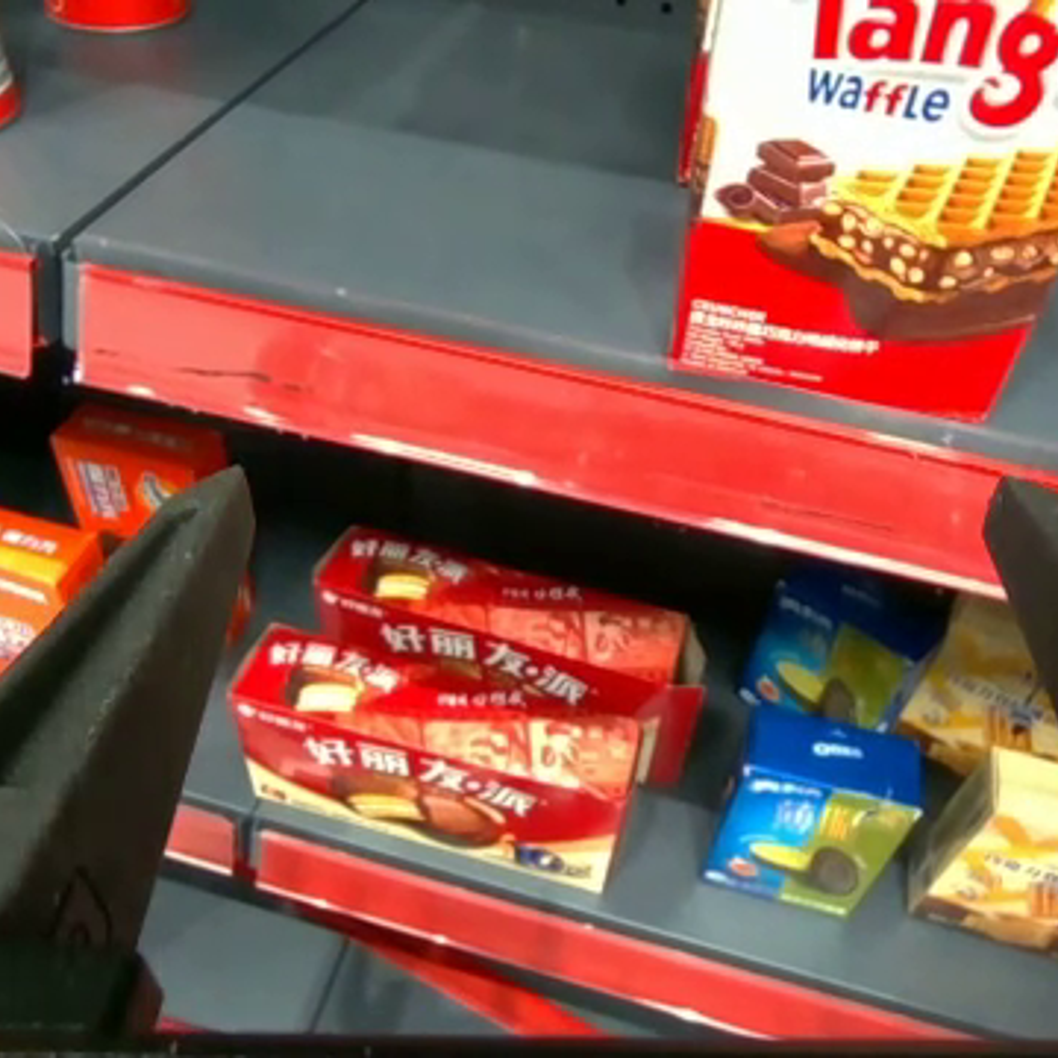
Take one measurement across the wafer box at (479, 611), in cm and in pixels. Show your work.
Actual span ≈ 25.9 cm
Opposite edges: (335, 543), (697, 714)
Span in pixels = √((697 - 335)² + (714 - 543)²) = 400 px
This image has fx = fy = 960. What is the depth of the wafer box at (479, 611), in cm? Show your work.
Distance = focal length · actual span / span in pixels = 960 · 25.9 / 400 = 62.2 cm
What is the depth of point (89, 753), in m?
0.079
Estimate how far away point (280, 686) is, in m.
0.554
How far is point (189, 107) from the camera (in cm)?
39.2
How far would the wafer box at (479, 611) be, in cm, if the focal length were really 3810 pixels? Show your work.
Distance = focal length · actual span / span in pixels = 3810 · 25.9 / 400 = 246.7 cm
